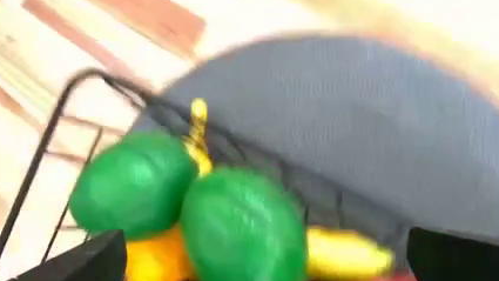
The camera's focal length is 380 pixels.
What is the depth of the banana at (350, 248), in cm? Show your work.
True size: about 3.2 cm
Opposite edges: (347, 278), (352, 230)
Size in pixels = sqrt((352 - 347)^2 + (278 - 230)^2) = 48 px
Distance = focal length * true size / size in pixels = 380 * 3.2 / 48 = 25.3 cm
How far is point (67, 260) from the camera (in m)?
0.08
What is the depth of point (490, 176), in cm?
24.4
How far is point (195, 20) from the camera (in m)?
0.34
